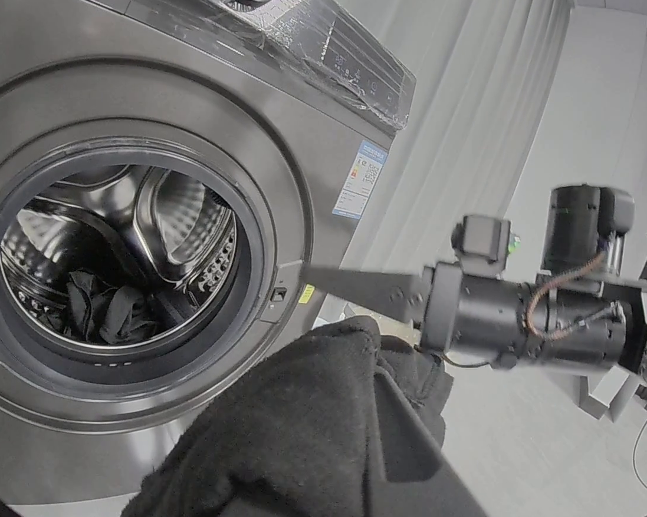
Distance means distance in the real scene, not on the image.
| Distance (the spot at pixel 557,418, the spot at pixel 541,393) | 22.5 centimeters |
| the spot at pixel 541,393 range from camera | 138.9 centimeters |
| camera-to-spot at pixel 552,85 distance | 187.9 centimeters |
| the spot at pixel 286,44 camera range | 24.6 centimeters |
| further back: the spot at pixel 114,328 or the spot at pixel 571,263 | the spot at pixel 114,328 |
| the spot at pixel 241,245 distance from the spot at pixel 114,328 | 23.9 centimeters |
